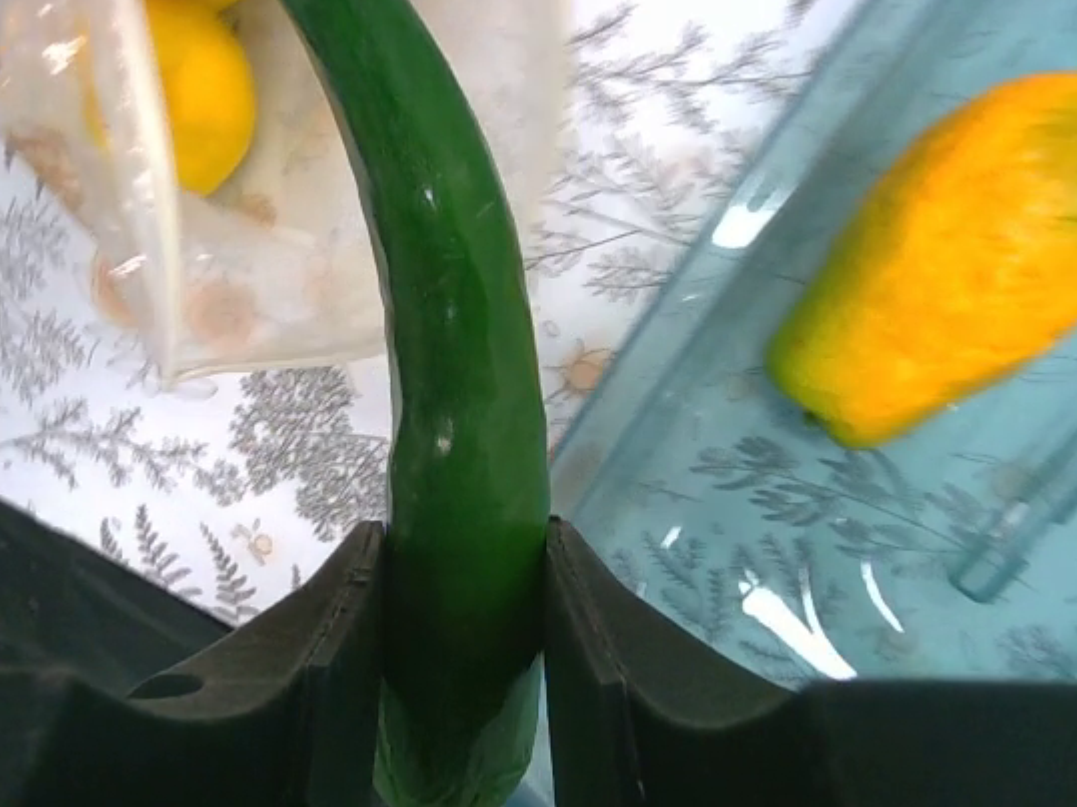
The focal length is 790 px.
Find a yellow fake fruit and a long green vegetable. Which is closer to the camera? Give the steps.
Yellow fake fruit: at (975, 255), depth: about 18.4 cm
Long green vegetable: at (467, 459), depth: about 12.0 cm
Compare the depths: 12.0 < 18.4
Answer: long green vegetable
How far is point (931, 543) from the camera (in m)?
0.252
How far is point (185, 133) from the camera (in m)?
0.255
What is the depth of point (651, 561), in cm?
27.6
